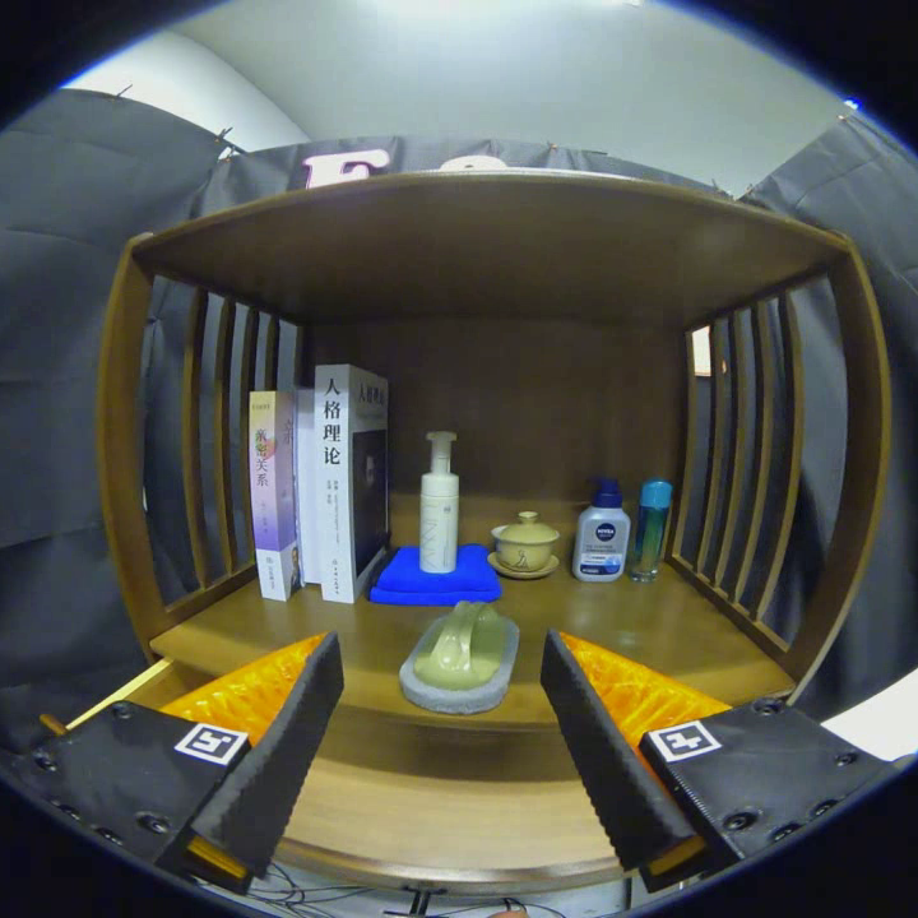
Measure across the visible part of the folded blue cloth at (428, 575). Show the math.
True size ≈ 12.2 cm
Opposite edges: (379, 578), (497, 573)
Size in the image = sqrt((497 - 379)^2 + (578 - 573)^2) = 118 px
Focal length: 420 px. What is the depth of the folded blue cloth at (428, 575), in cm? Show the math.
Distance = focal length * true size / size in the image = 420 * 12.2 / 118 = 43.4 cm
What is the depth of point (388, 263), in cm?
32.6
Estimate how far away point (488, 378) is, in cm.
53.7
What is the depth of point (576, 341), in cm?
51.5
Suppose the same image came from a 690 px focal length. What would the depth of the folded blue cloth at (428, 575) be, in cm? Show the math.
Distance = focal length * true size / size in the image = 690 * 12.2 / 118 = 71.3 cm
